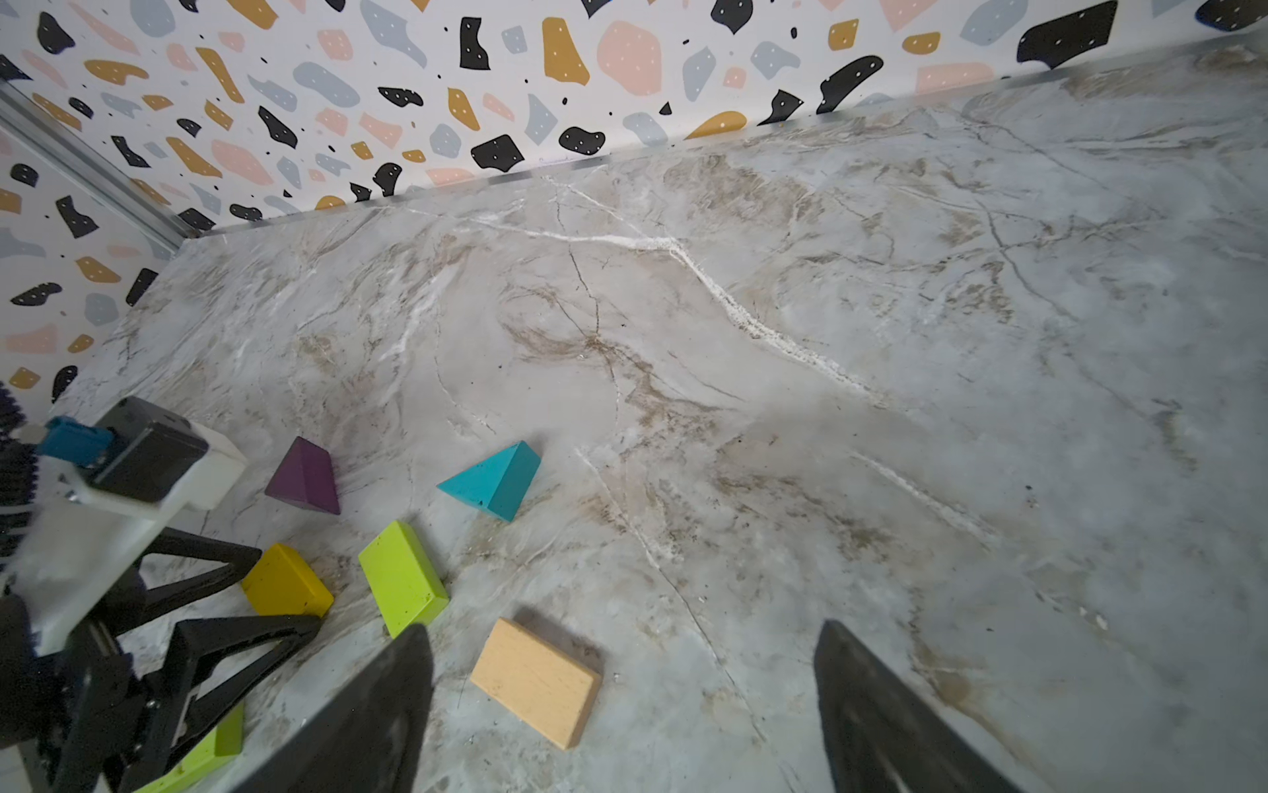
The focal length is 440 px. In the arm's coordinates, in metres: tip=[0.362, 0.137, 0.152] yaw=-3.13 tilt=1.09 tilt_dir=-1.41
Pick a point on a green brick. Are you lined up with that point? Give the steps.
Green brick: at (407, 587)
Where the gripper would land if it went straight down: (708, 688)
Offset right in the image ≈ -0.162 m
Offset up in the image ≈ 0.045 m
Image right, in the arm's axes = (cos(yaw), sin(yaw)) = (cos(-3.13), sin(-3.13)) = (-1.000, -0.012)
Image up, in the arm's axes = (-sin(yaw), cos(yaw)) = (0.012, -1.000)
Move = offset right × image right + offset up × image up = -0.162 × (-1.000, -0.012) + 0.045 × (0.012, -1.000) = (0.163, -0.043) m
Target = tip + move = (0.362, 0.137) + (0.163, -0.043) = (0.525, 0.094) m
Distance to move = √(0.163² + (-0.043)²) = 0.169 m
Lined up (within 0.02 m)? 0.169 ≥ 0.02, so no
